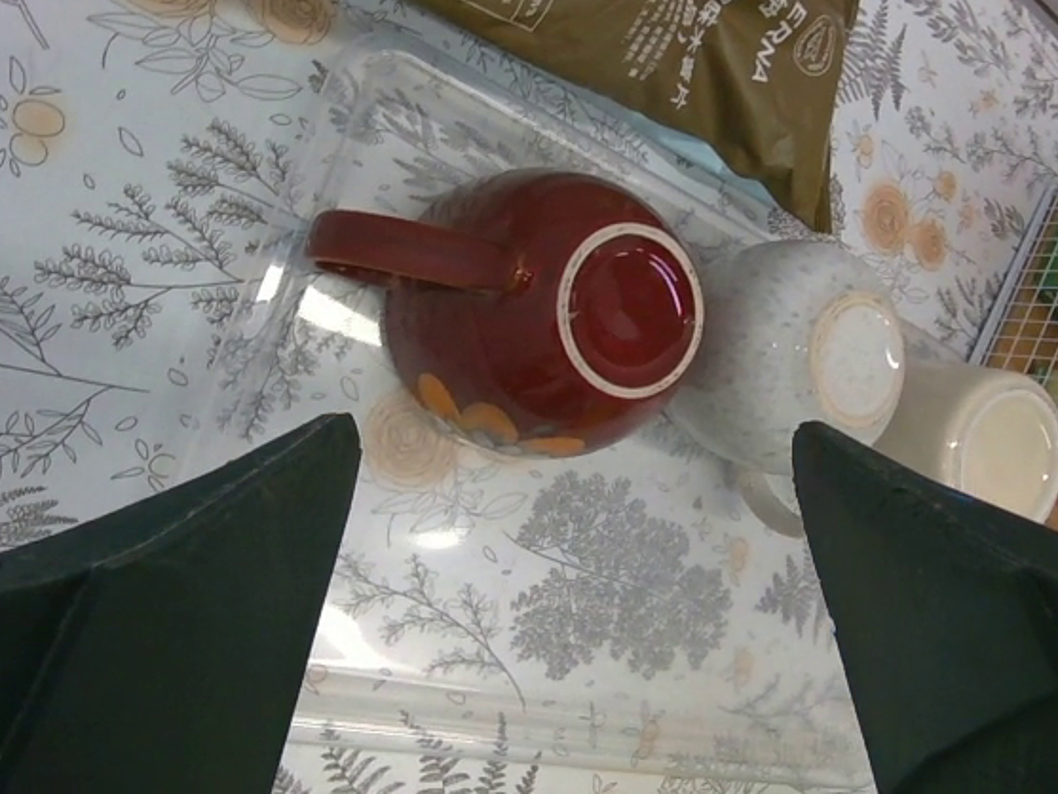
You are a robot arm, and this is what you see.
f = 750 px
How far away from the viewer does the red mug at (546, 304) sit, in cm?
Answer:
~22.2 centimeters
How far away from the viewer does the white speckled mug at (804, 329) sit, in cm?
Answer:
~26.9 centimeters
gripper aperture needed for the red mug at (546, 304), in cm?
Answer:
~11.1 centimeters
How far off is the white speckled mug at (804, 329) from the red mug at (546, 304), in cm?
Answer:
~10.3 centimeters
